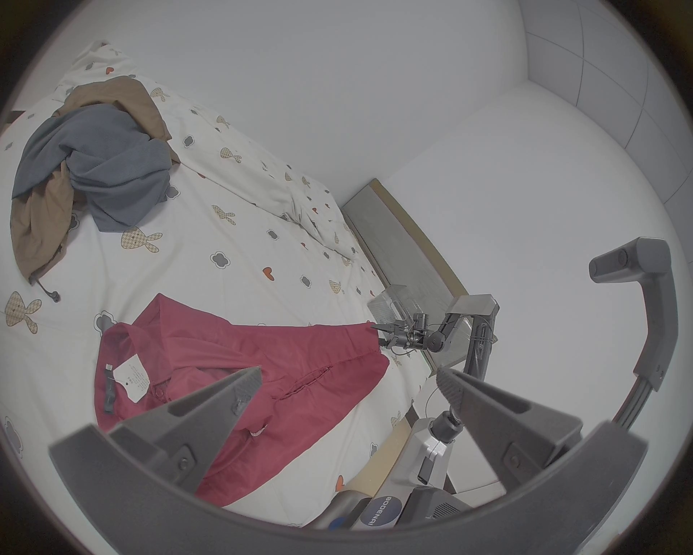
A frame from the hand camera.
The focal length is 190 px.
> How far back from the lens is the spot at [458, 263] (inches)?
Around 45.7 inches
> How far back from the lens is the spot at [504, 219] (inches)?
Around 40.5 inches
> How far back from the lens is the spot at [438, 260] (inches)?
Around 45.6 inches
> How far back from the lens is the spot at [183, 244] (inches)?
Around 12.1 inches
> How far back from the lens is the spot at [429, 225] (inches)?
Around 51.5 inches
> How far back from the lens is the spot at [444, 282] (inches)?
Around 42.6 inches
